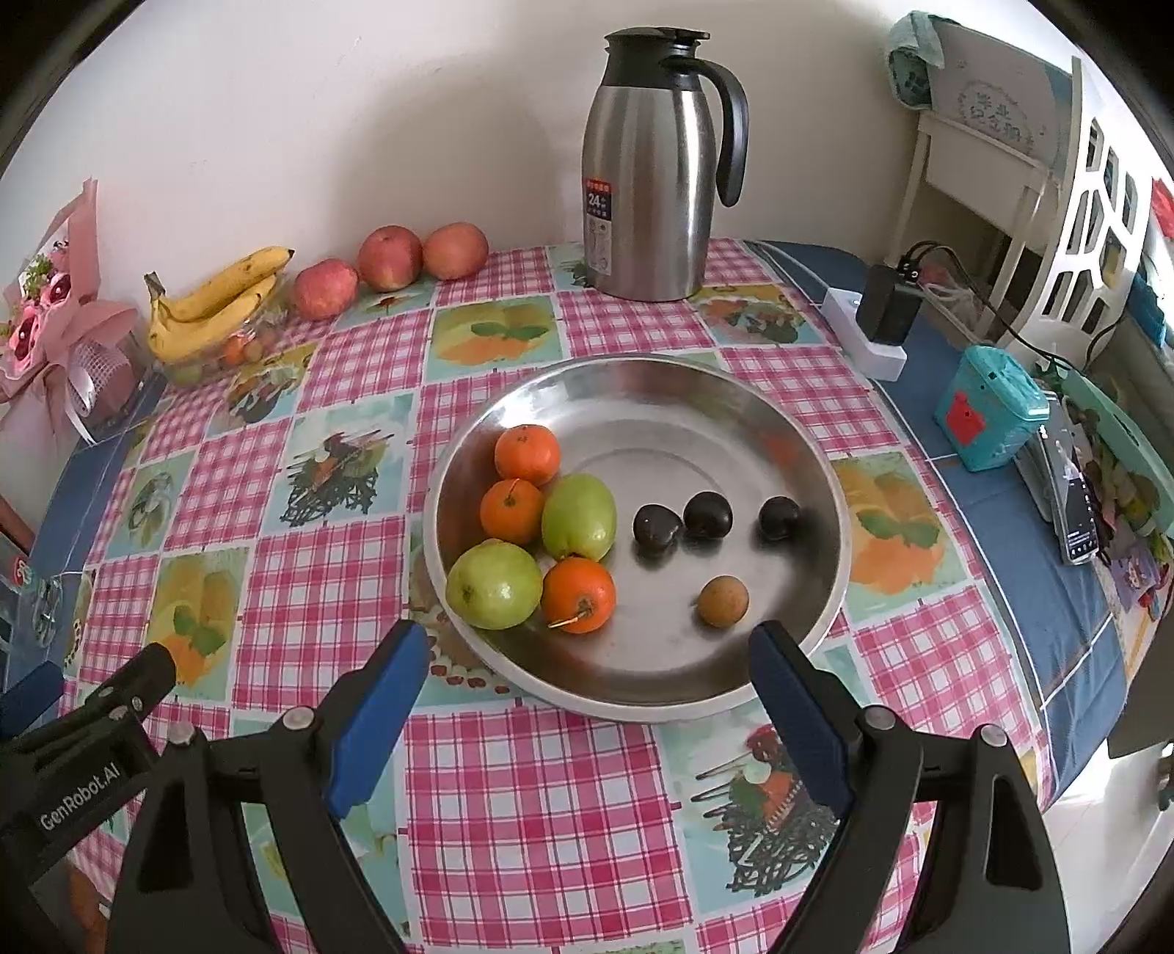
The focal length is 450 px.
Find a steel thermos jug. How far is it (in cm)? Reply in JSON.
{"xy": [650, 169], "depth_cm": 30.5}
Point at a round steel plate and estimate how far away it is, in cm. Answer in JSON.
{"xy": [661, 397], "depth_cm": 30.8}
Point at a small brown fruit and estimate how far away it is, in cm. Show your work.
Pixel: (723, 600)
Endpoints: (702, 623), (743, 583)
Apparent span = √((743 - 702)² + (623 - 583)²) = 57 px
Physical span ≈ 2.9 cm
Depth = focal length × physical span / apparent span = 450 × 2.9 / 57 = 22.9 cm
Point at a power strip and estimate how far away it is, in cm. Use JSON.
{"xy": [877, 359], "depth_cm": 32.9}
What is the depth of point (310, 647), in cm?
22.1
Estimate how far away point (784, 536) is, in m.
0.24
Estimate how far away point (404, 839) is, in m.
0.16
